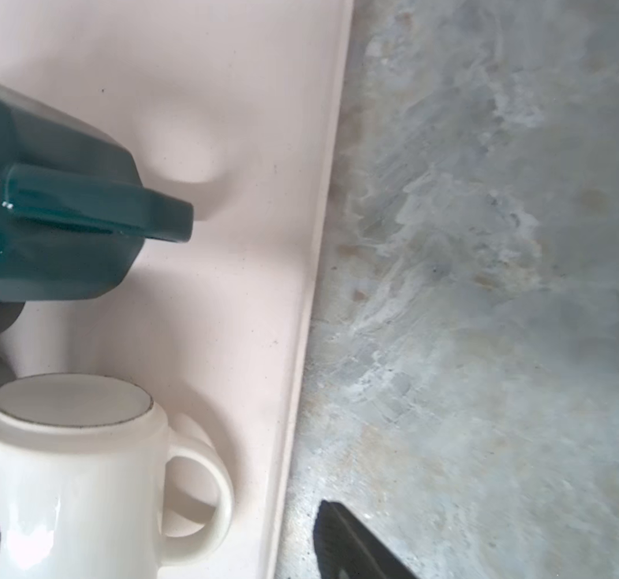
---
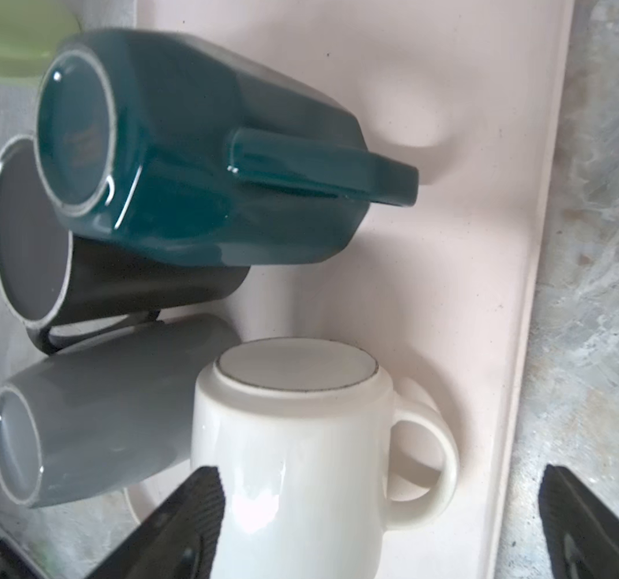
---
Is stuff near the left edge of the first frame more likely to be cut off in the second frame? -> No
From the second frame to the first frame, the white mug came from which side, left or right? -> Right
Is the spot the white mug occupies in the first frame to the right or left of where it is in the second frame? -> Left
